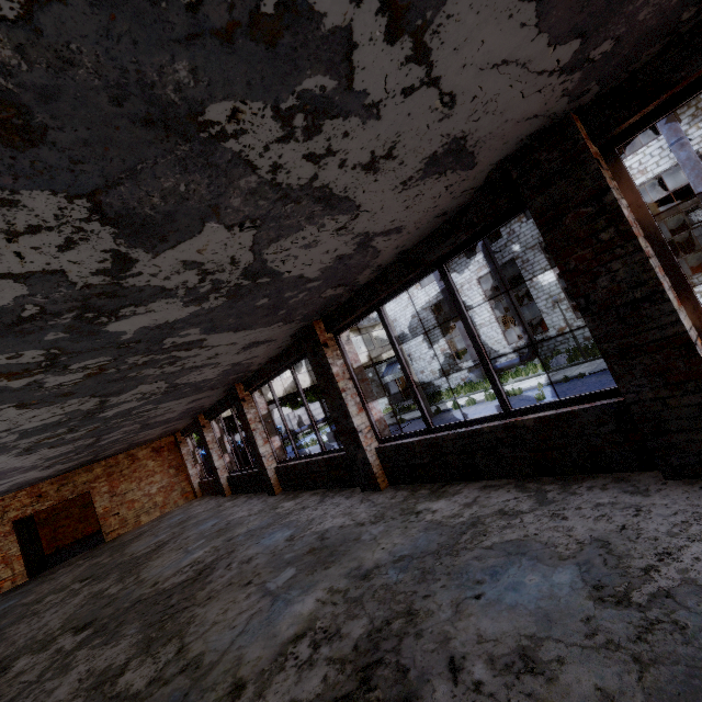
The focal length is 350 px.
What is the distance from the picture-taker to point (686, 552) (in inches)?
87.7

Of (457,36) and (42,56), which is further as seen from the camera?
(457,36)

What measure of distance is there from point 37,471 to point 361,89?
1378cm

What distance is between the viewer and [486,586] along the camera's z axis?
267cm

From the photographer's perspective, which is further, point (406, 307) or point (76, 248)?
point (406, 307)

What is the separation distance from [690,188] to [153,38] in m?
40.4

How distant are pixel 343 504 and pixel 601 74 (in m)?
6.27

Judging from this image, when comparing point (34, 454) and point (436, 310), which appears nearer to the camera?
point (34, 454)

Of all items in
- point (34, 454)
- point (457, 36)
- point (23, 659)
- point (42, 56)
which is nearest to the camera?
point (42, 56)

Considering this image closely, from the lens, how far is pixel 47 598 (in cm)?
852

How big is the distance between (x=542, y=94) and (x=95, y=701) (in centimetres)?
646

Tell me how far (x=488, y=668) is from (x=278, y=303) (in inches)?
158

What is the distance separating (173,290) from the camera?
3.16m

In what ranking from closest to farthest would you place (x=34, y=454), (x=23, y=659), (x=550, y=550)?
1. (x=550, y=550)
2. (x=23, y=659)
3. (x=34, y=454)

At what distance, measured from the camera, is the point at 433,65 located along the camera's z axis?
1909 millimetres

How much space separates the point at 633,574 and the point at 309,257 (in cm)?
356

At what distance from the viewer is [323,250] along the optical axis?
3629 millimetres

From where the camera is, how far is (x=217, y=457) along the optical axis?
13.1 metres

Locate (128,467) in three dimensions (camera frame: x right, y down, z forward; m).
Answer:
(-9.90, 5.21, 15.65)

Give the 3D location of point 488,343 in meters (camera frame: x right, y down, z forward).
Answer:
(9.84, -0.51, 25.08)

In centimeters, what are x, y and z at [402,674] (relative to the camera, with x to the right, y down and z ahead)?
(32, 203, 221)

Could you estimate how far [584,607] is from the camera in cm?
214

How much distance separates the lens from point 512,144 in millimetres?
3088
